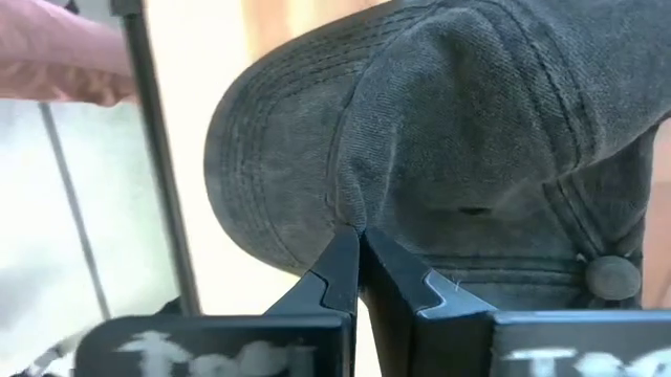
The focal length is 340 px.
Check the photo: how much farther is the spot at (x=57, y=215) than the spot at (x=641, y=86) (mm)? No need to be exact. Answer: 1655 millimetres
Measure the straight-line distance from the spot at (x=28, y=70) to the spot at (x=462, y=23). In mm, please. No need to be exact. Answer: 696 millimetres
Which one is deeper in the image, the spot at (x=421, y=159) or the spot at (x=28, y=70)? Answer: the spot at (x=28, y=70)
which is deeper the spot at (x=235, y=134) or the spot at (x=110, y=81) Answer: the spot at (x=110, y=81)
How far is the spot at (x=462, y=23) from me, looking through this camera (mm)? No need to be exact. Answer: 118 millimetres
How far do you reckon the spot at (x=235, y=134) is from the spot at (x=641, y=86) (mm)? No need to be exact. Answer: 152 millimetres
